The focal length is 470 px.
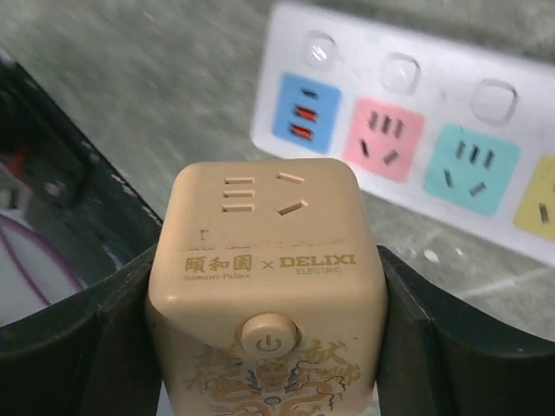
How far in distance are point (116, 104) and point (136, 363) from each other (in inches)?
10.99

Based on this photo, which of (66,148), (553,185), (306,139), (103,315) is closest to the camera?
(103,315)

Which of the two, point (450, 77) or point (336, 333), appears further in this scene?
point (450, 77)

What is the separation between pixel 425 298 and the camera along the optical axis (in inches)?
3.77

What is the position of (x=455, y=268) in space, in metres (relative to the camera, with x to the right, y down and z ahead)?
(0.097, 0.033, 0.253)

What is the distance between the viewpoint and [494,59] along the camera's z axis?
7.36 inches

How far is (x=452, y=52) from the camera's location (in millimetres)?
194

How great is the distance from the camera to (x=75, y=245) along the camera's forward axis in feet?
1.380

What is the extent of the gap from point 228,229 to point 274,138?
140 millimetres

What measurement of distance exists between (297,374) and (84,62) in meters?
0.317

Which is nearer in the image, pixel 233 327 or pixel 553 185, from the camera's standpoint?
pixel 233 327

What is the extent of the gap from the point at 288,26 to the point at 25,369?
0.662 feet

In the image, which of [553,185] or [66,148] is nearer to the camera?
[553,185]

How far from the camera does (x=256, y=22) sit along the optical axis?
27.0 centimetres

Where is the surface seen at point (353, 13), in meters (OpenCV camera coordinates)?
(0.040, -0.101, 0.239)

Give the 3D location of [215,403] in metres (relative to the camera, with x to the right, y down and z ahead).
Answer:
(-0.016, 0.051, 0.124)

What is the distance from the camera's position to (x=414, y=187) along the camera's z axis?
0.220 m

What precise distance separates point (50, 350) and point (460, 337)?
0.063 metres

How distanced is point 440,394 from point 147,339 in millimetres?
71

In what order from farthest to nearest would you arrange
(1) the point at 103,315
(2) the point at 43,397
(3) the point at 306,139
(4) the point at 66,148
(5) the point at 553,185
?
(4) the point at 66,148 → (3) the point at 306,139 → (5) the point at 553,185 → (1) the point at 103,315 → (2) the point at 43,397

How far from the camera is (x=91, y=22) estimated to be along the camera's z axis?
33.8cm

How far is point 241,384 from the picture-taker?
0.119 metres

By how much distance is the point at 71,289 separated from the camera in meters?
0.447
